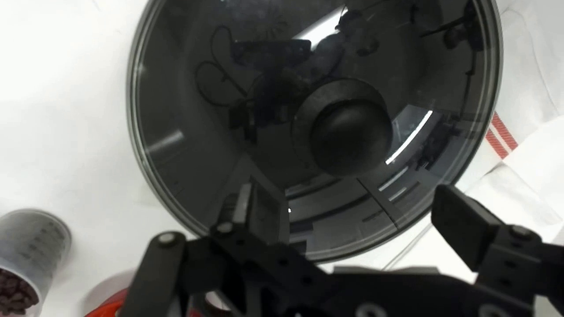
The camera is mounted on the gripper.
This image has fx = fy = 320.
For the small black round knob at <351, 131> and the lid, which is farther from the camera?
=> The lid is further away.
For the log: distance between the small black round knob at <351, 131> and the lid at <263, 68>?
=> Approximately 145mm.
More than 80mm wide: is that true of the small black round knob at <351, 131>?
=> No.
